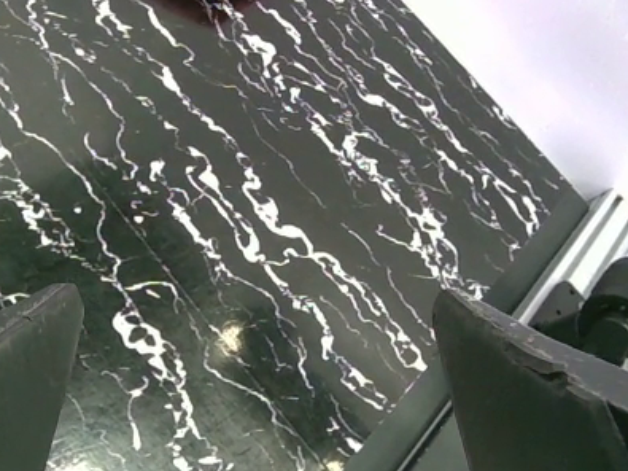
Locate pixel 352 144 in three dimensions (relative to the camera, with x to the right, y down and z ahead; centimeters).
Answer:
(3.9, -9.6, 65.6)

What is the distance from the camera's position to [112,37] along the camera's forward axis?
1.863ft

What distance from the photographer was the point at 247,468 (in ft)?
1.49

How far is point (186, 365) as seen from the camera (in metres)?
0.46

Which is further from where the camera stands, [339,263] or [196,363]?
[339,263]

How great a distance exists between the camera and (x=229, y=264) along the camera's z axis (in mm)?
521

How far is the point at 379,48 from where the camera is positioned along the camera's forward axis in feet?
2.46

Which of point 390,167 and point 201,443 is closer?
point 201,443

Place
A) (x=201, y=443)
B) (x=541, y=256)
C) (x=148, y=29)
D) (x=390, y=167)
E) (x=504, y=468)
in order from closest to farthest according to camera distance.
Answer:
(x=504, y=468), (x=201, y=443), (x=148, y=29), (x=390, y=167), (x=541, y=256)

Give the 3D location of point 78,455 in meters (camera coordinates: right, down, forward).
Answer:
(-0.156, 0.146, 0.401)

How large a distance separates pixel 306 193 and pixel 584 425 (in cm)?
51.5

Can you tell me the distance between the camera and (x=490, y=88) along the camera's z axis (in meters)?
0.82

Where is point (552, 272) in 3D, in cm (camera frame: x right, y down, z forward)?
(26.6, 4.2, 71.7)

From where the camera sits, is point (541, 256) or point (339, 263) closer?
point (339, 263)

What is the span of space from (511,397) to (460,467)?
47.0 cm

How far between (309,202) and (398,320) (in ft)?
0.45

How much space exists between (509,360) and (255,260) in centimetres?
43.2

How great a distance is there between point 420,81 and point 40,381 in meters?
0.70

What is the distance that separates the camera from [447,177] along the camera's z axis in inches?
27.68

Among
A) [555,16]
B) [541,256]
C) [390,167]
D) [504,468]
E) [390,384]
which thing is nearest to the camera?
[504,468]

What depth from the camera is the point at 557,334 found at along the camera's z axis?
618mm

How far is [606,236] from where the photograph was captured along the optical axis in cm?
79.5
